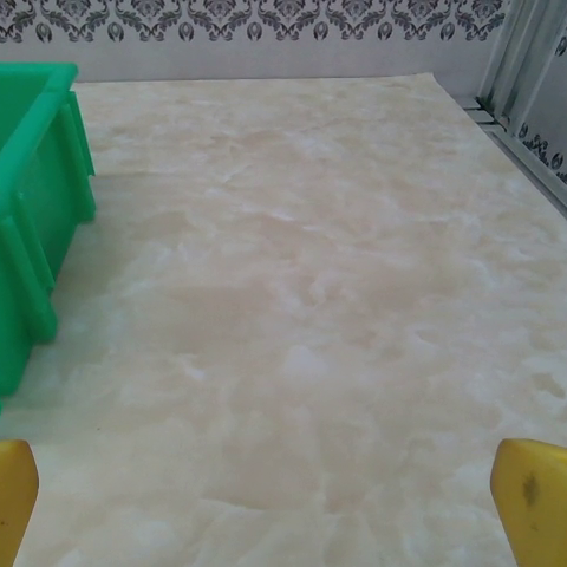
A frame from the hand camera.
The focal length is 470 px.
The separation between the fingertips and the green bin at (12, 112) measures 9.3 in.
